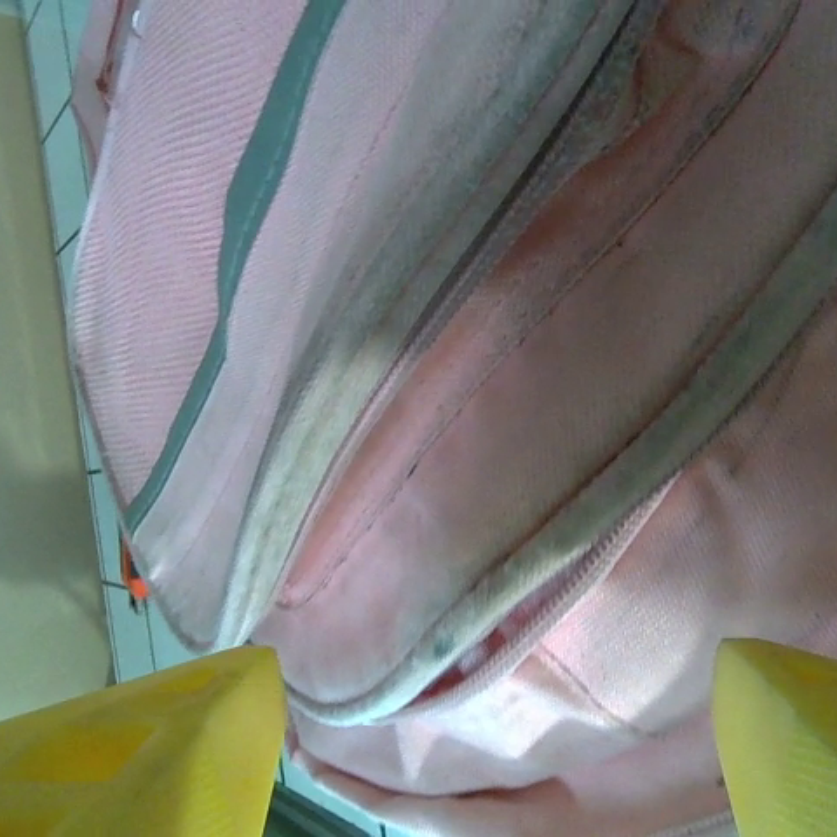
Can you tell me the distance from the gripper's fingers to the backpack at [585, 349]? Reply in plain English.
0.050 metres, roughly.
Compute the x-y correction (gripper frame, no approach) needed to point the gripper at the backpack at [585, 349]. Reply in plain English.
The gripper should go 0.014 metres right and 0.036 metres up.
